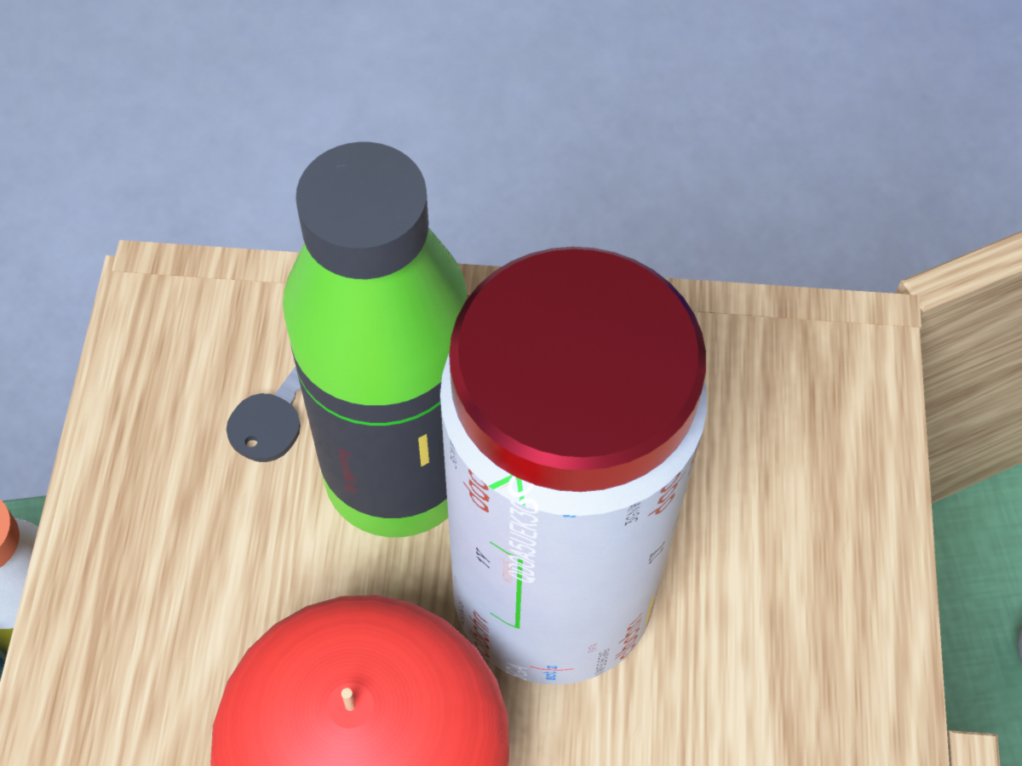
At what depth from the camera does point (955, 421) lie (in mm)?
621

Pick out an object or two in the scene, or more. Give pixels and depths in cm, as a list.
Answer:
- bottle [373, 335]: 35.7 cm
- key [266, 422]: 47.2 cm

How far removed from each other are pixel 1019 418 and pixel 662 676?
0.973ft

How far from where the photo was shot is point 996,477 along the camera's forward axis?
28.63 inches

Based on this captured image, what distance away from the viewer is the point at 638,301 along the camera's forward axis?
1.061 ft

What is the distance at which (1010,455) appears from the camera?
0.707 metres

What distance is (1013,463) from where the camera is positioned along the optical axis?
721mm

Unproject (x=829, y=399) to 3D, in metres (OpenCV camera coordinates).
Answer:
(0.104, 0.005, 0.482)

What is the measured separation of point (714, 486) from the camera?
0.466m

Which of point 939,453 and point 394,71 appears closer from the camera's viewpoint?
point 939,453

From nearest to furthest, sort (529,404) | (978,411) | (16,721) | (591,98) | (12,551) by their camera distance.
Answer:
(529,404) < (16,721) < (12,551) < (978,411) < (591,98)

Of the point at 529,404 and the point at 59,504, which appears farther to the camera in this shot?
the point at 59,504

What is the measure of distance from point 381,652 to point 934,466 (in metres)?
0.373

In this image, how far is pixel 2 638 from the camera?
61.2 centimetres

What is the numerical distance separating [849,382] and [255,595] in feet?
0.666

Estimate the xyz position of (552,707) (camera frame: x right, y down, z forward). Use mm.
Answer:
(12, 95, 432)

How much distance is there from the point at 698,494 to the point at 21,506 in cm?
38.8

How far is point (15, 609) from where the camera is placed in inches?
23.14
